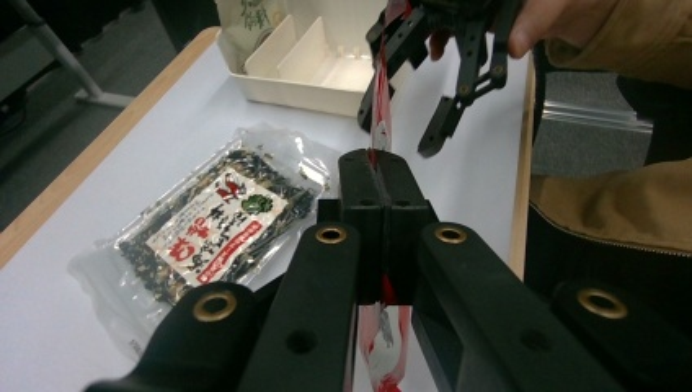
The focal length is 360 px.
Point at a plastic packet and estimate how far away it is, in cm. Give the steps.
Pixel: (208, 236)
Edge pixels: (99, 318), (320, 145)
Size in the image = sqrt((320 - 99)^2 + (318 - 145)^2) = 281 px
Actual size ≈ 27.7 cm
Distance from the camera = focal length * actual size / size in the image = 360 * 27.7 / 281 = 35.5 cm
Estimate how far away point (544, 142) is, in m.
1.243
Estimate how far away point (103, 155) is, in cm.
48.1
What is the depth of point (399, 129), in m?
0.432
